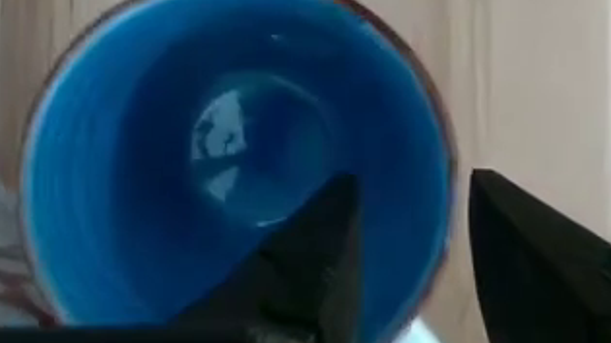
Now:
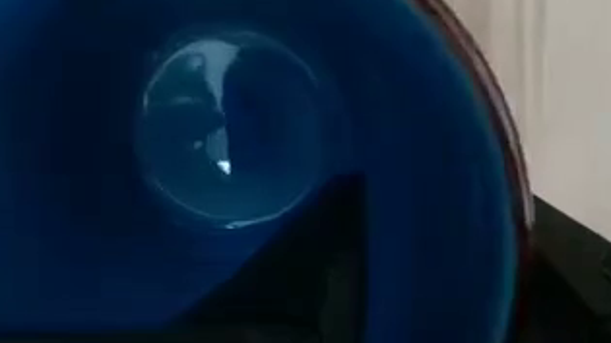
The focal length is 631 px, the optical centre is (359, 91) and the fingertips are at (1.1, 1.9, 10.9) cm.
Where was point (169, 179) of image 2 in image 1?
[212, 189]
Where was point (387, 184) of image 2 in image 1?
[376, 181]
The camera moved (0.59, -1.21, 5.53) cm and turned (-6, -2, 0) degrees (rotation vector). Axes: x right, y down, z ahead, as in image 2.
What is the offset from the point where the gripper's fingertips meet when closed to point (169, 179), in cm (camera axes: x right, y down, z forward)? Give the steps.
In image 1: (212, 189)
Lens distortion: small
Without the rotation = (212, 189) rotated by (6, 2, 0) degrees = (236, 122)
Disparity in x = 236 - 169 = 67 px
Pixels from centre = 236 - 359 = -123 px
Depth = (focal length × move right - pixels from centre × move ahead) / disparity = (631 × 0.59 - (-123) × 5.53) / 67 = (372.29 - (-680.19)) / 67 = 1052.48 / 67 = 15.7 cm
Right of the camera = (x - centre x) × depth / focal length = (169 - 359) × 15.7 / 631 = -4.7 cm
Down from the camera = (y - centre y) × depth / focal length = (179 - 91) × 15.7 / 631 = 2.2 cm
From the fingertips = (right, down, depth) - fingertips = (-4.7, 2.2, 15.7) - (1.1, 1.9, 10.9) = (-5.8, 0.3, 4.8) cm
Between the fingers? no
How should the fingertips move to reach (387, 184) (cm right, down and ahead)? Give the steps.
In image 1: (376, 181)
Lens distortion: small
Without the rotation = (376, 181) rotated by (6, 2, 0) degrees = (398, 114)
Disparity in y = 114 - 184 = -70 px
Pixels from centre = 114 - 91 = 23 px
Depth = (focal length × move down - pixels from centre × move ahead) / disparity = (631 × (-1.21) - 23 × 5.53) / (-70) = (-763.51 - 127.19) / (-70) = -890.7 / (-70) = 12.7 cm
Right of the camera = (x - centre x) × depth / focal length = (387 - 359) × 12.7 / 631 = 0.6 cm
Down from the camera = (y - centre y) × depth / focal length = (184 - 91) × 12.7 / 631 = 1.9 cm
From the fingertips = (right, down, depth) - fingertips = (0.6, 1.9, 12.7) - (1.1, 1.9, 10.9) = (-0.5, 0.0, 1.8) cm
Between the fingers? no
